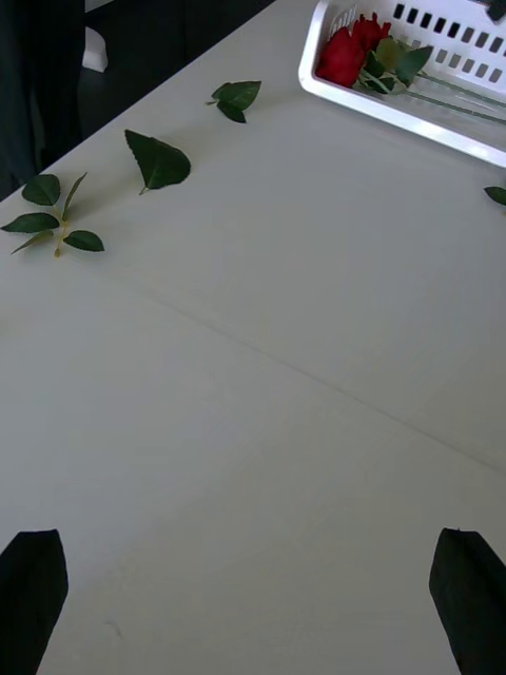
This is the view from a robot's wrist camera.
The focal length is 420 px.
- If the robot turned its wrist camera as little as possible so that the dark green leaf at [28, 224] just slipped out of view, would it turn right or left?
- right
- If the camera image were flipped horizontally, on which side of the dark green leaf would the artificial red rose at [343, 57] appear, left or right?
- left
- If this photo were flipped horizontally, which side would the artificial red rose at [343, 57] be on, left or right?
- left
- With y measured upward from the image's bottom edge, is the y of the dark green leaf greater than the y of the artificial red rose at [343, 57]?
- no
